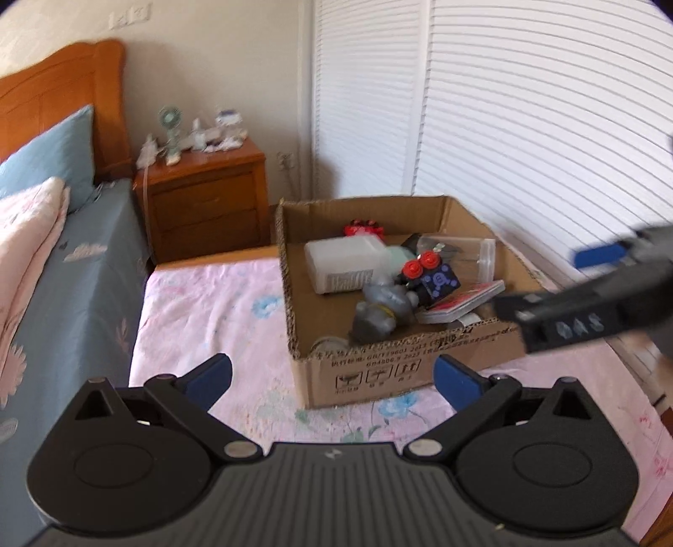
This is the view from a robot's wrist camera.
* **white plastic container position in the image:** (343, 269)
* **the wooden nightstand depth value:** 100.5 cm
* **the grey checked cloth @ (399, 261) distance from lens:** Grey checked cloth not visible
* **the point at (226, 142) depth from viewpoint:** 108.0 cm
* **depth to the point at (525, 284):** 28.9 cm
